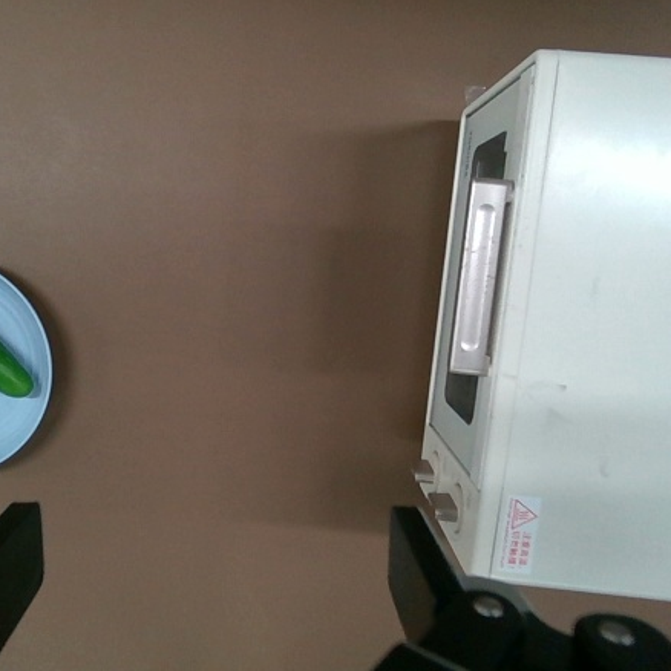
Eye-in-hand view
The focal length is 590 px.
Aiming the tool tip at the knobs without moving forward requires 144mm right and 141mm down.
